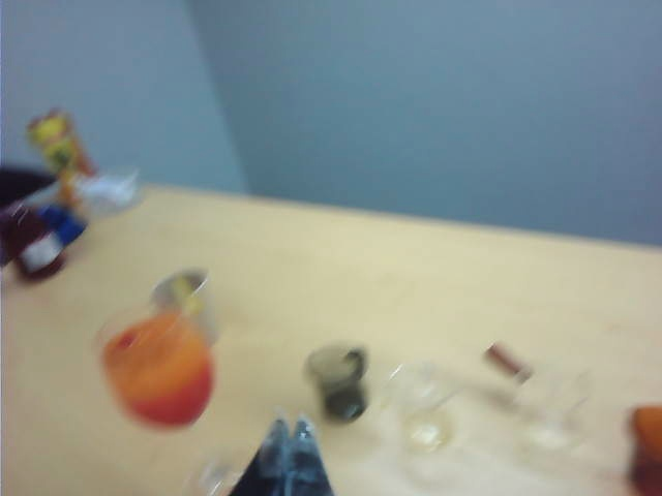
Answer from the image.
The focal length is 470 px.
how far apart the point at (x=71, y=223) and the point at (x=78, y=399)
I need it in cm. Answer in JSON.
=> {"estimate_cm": 58.8}
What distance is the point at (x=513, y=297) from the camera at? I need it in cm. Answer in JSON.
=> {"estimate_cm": 62.4}
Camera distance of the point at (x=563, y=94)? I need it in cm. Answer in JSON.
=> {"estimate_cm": 147.5}
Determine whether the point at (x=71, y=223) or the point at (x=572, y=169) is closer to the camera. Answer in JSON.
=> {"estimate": "point at (x=71, y=223)"}
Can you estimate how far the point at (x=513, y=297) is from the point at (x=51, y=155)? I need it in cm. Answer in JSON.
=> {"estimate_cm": 114.9}
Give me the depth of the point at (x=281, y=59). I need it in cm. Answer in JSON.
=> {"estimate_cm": 193.3}
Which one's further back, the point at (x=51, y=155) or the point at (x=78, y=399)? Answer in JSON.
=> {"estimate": "point at (x=51, y=155)"}
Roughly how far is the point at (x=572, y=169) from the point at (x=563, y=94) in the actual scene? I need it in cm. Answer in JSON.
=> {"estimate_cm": 26.1}
